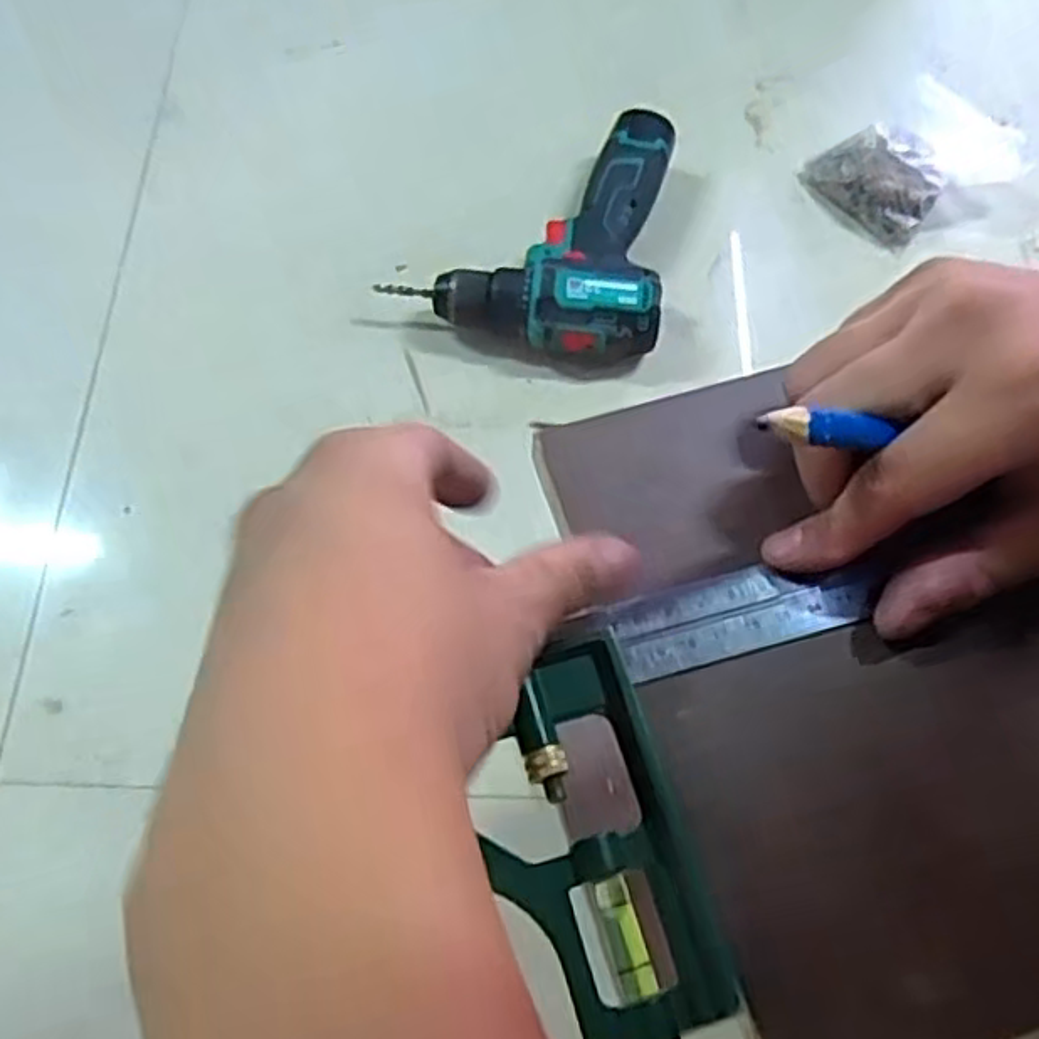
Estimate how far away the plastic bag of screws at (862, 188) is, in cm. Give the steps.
Opposite edges: (807, 161), (910, 242)
Physical size ≈ 10.1 cm
Apparent size = √((910 − 807)² + (242 − 161)²) = 131 px
Focal length ≈ 940 px
Depth = focal length × physical size ÷ apparent size = 940 × 10.1 ÷ 131 = 72.5 cm
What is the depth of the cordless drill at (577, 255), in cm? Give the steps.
Opposite edges: (390, 295), (655, 112)
Physical size ≈ 23.4 cm
Apparent size = √((655 − 390)² + (295 − 112)²) = 322 px
Depth = focal length × physical size ÷ apparent size = 940 × 23.4 ÷ 322 = 68.3 cm
